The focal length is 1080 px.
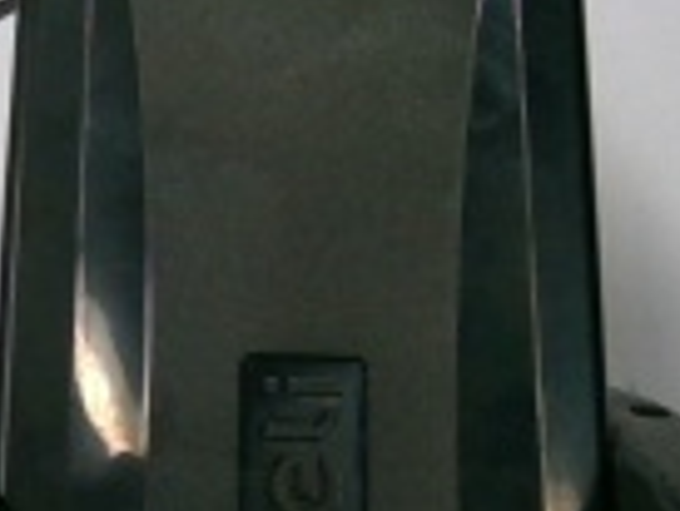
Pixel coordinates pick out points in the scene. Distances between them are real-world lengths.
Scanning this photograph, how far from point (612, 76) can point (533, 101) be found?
109 mm

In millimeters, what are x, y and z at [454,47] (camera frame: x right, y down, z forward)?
(8, -15, 85)

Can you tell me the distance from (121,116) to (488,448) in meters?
0.035

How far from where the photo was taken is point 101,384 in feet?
0.238

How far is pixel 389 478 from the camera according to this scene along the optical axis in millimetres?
73

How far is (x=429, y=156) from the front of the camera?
0.267 feet

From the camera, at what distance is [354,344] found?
0.248 feet

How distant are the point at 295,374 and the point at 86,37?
0.098 ft

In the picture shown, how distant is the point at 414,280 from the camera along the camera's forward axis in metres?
0.078

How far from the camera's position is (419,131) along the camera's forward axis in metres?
0.082

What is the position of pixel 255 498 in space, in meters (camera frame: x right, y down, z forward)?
(-0.006, 0.016, 0.071)

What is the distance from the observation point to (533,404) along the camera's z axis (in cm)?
7.7

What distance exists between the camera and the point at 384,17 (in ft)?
0.278

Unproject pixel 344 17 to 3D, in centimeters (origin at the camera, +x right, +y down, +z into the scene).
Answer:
(0.0, -1.8, 8.4)

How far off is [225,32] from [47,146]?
0.016m

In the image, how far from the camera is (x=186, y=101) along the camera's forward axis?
0.080 m

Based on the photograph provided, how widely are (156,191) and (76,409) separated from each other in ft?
0.055
